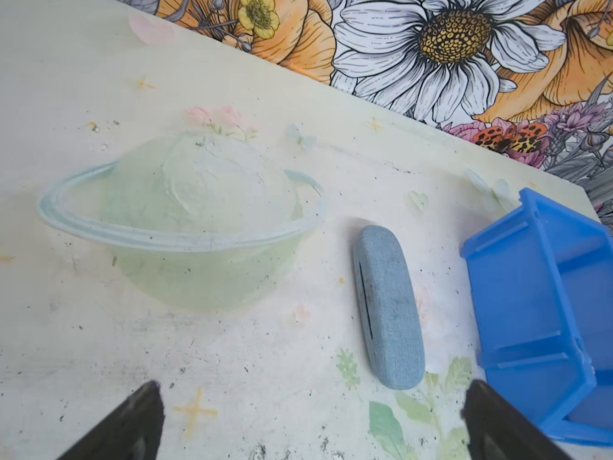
For alignment with the blue bin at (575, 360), the direction of travel is right.
Along the gripper's pointing direction, the blue bin lies ahead of the fingertips by 0.13 meters.
